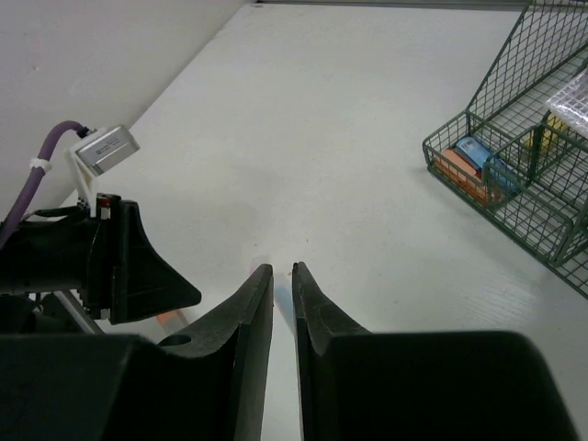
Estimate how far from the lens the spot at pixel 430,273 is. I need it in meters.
Its depth is about 0.373 meters.

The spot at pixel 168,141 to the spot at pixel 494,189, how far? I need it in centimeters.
Estimated: 55.0 centimeters.

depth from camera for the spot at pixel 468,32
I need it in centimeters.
Estimated at 52.5 centimeters.

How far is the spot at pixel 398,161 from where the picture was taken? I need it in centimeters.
Around 45.8 centimeters.

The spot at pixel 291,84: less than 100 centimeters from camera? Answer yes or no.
yes

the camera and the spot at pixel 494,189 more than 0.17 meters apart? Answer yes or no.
yes

